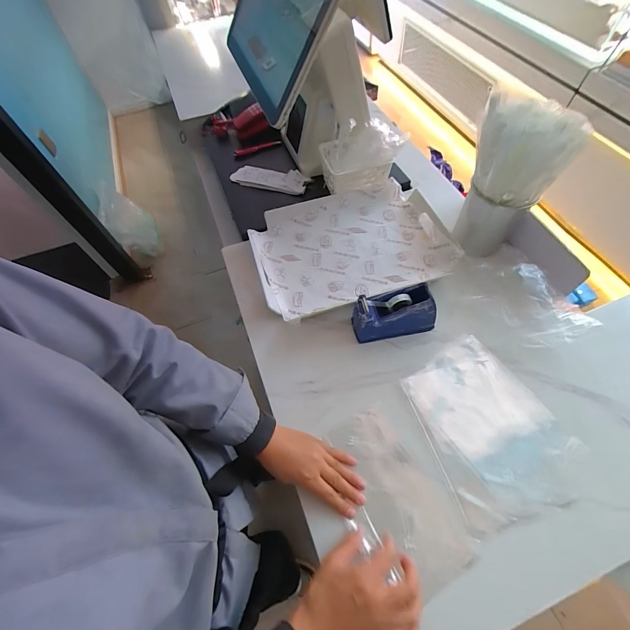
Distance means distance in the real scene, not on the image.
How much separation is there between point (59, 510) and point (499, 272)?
2.153 ft

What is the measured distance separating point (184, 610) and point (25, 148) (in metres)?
1.514

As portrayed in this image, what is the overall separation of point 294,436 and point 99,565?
0.882 feet

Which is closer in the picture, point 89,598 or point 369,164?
point 89,598

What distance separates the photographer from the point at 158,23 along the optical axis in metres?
1.242

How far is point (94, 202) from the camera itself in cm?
164.0

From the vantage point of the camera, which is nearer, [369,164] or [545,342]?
[545,342]

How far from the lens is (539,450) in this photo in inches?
18.29

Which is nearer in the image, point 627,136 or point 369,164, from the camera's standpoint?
point 369,164

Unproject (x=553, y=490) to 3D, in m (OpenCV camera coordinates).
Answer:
(0.331, 0.243, 0.435)

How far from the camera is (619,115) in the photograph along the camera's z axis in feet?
4.462

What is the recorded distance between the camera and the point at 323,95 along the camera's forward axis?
66.5cm

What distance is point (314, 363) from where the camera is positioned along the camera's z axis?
0.539 m

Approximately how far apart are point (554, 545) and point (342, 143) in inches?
30.76

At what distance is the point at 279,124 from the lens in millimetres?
546

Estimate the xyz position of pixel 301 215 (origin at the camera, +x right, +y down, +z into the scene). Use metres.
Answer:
(-0.029, -0.216, 0.683)

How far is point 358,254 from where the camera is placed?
0.650 m

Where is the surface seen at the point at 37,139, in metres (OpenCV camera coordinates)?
(-1.153, -0.728, 1.303)

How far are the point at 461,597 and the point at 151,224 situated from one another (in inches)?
78.83

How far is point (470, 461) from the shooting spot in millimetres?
460

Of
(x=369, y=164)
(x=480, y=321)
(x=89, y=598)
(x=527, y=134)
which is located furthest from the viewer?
(x=369, y=164)

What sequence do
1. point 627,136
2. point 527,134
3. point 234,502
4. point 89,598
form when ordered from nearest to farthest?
point 89,598 → point 234,502 → point 527,134 → point 627,136

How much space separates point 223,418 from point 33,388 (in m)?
0.228
